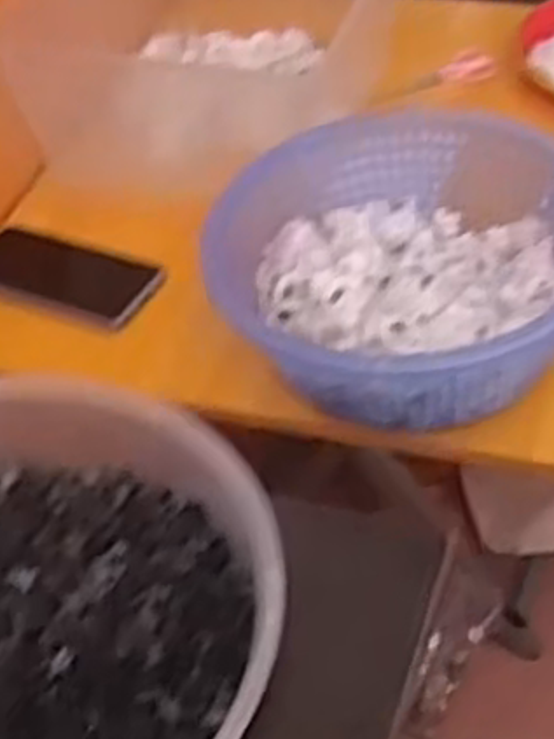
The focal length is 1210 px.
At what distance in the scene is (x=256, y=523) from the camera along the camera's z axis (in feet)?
1.42

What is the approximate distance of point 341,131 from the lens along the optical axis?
94.3 cm

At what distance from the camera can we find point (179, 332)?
985mm

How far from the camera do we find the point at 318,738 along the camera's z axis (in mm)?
410

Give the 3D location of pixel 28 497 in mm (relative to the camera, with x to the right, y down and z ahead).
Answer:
(-102, 53, 504)

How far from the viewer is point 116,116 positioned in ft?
3.71

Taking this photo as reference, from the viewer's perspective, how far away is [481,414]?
831 millimetres

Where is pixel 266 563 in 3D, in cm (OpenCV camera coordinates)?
(-0.4, 6.9, 42.4)

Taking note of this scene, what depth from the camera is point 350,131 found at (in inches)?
37.21

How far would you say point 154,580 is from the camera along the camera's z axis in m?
0.43

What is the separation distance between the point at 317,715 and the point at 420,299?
1.470 feet

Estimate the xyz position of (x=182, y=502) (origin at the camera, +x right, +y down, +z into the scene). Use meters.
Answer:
(-0.037, 0.053, 0.481)

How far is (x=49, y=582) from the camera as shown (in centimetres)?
44.9

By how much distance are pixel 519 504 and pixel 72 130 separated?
0.56 meters

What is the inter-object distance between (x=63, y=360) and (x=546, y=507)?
51.2 centimetres
